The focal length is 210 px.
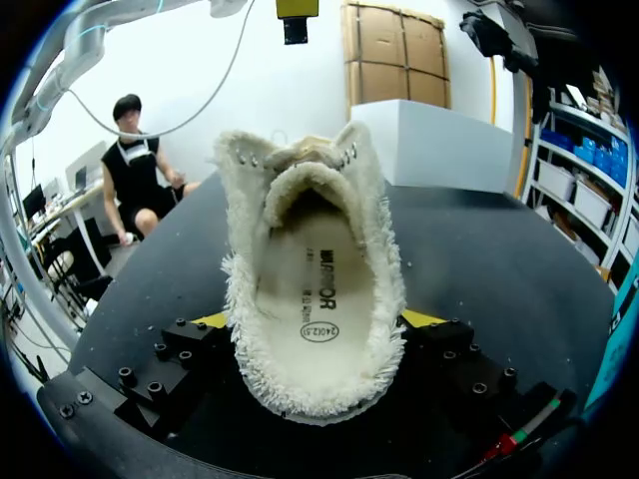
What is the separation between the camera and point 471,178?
0.32m

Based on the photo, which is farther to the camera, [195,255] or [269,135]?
[269,135]

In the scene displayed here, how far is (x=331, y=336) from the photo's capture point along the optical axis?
8.8cm

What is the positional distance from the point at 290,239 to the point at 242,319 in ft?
0.25

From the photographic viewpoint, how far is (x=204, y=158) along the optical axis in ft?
4.64

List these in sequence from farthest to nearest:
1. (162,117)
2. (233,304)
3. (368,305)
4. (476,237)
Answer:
1. (162,117)
2. (476,237)
3. (368,305)
4. (233,304)

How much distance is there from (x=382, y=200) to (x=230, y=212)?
2.79 inches

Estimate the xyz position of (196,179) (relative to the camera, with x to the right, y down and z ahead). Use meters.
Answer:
(-1.013, -0.476, 1.493)

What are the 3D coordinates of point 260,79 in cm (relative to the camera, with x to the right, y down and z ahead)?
(-41.1, -109.6, 113.4)

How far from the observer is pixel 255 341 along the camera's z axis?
0.07 metres

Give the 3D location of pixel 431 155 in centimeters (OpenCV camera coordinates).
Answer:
(18.7, -13.6, 29.8)

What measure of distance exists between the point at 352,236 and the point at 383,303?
7.2 cm

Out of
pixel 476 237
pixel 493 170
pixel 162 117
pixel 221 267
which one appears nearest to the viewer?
pixel 221 267

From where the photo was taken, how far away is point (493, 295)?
0.12m

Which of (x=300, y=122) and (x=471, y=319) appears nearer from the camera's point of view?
(x=471, y=319)

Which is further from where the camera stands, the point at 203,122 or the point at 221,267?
the point at 203,122

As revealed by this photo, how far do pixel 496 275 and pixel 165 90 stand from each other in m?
2.12

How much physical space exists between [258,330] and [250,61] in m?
1.67

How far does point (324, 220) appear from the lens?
15.6 cm

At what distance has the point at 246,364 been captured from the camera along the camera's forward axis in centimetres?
6.4

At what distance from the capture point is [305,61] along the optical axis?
1083 mm

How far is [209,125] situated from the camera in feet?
4.20

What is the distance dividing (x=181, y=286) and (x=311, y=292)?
110 mm
